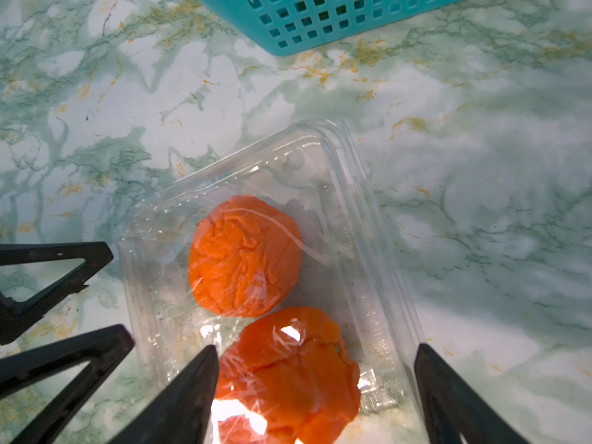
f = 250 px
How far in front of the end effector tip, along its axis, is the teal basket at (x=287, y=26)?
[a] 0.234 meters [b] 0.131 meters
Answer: b
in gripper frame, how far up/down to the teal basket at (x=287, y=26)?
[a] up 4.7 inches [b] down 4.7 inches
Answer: a
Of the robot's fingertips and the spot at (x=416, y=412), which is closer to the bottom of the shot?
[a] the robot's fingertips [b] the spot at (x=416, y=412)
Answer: b
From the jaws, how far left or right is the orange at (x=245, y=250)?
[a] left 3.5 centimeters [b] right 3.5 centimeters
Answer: a
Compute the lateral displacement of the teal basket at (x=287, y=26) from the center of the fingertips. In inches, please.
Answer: Left 0.6 inches
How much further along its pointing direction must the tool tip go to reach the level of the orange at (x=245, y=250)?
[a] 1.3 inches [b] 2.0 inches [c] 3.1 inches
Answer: b
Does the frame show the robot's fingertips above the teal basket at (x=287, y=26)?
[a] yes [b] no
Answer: b
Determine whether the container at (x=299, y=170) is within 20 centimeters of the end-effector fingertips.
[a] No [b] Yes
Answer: b
